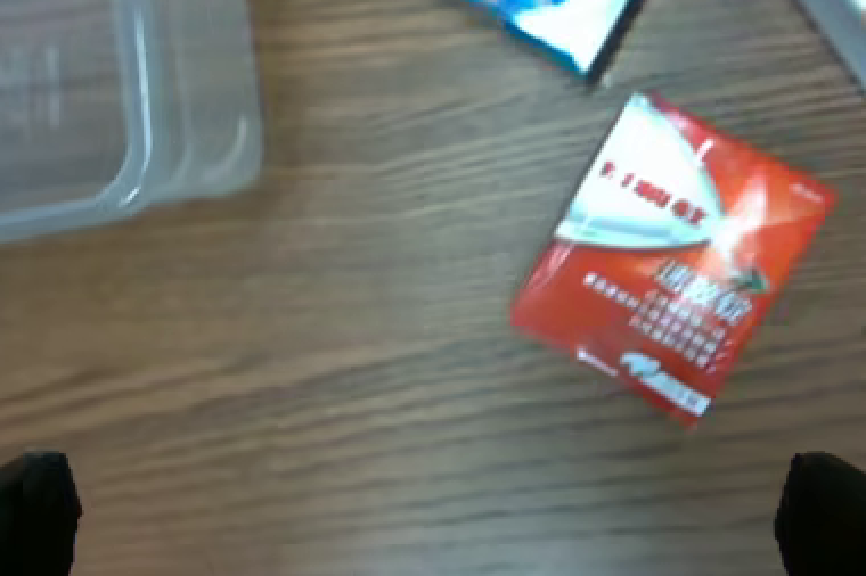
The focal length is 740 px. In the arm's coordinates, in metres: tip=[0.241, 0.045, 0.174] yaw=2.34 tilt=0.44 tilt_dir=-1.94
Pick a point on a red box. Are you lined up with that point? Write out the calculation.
Red box: at (693, 217)
Where the gripper would land: (512, 312)
Error right in the picture ≈ 0.057 m
Error up in the picture ≈ 0.033 m
Picture right, in the arm's axes = (cos(yaw), sin(yaw)) = (cos(2.34), sin(2.34)) = (-0.696, 0.718)
Picture up, in the arm's axes = (-sin(yaw), cos(yaw)) = (-0.718, -0.696)
Move = error right * picture right + error up * picture up = 0.057 * (-0.696, 0.718) + 0.033 * (-0.718, -0.696) = (-0.063, 0.018) m
Goal = tip + move = (0.241, 0.045) + (-0.063, 0.018) = (0.178, 0.063) m
Length of the move = sqrt((-0.063)^2 + 0.018^2) = 0.066 m
Lined up (within 0.02 m)? 0.066 >= 0.02, so no
